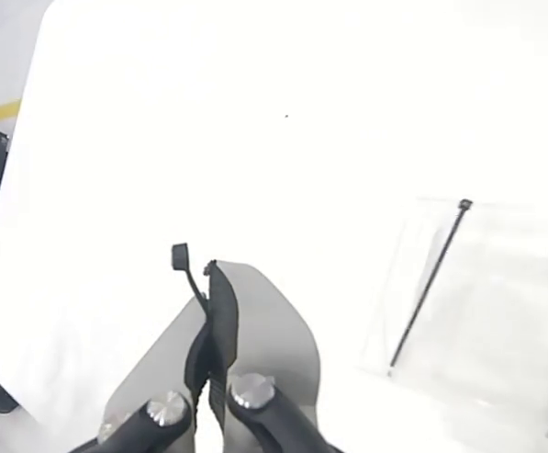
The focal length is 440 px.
Which one is closer up, pixel (x=221, y=451) or pixel (x=206, y=3)?
Pixel (x=221, y=451).

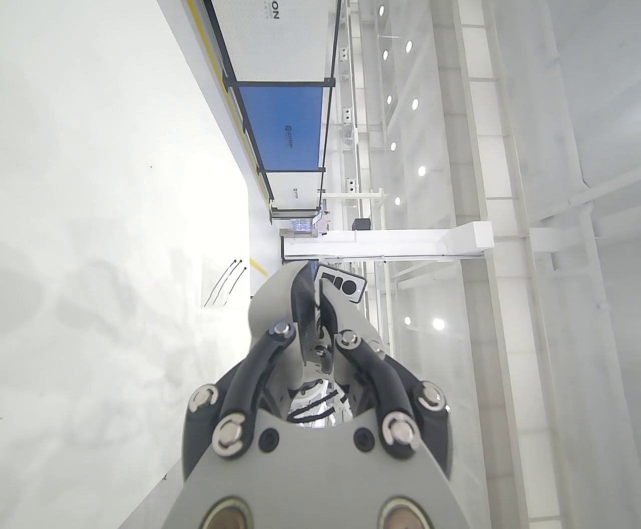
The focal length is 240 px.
Which one is closer up, the table at (x=100, y=150) or pixel (x=572, y=236)?
The table at (x=100, y=150).

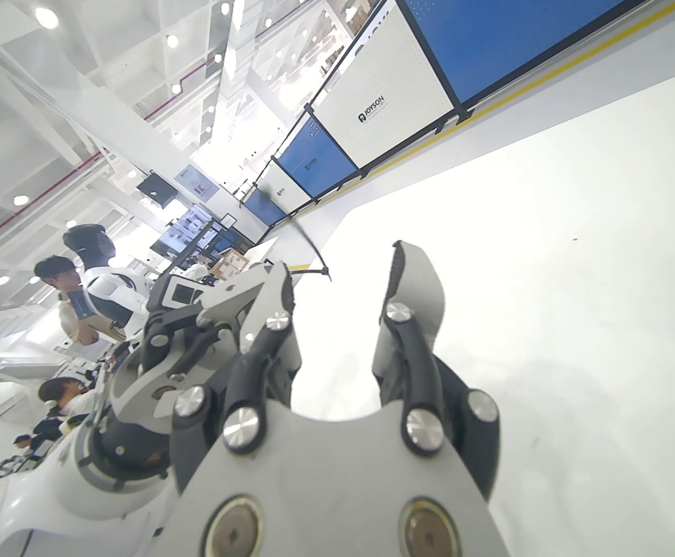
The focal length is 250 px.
Which one is closer up, pixel (x=338, y=118) or pixel (x=556, y=51)?
Pixel (x=556, y=51).

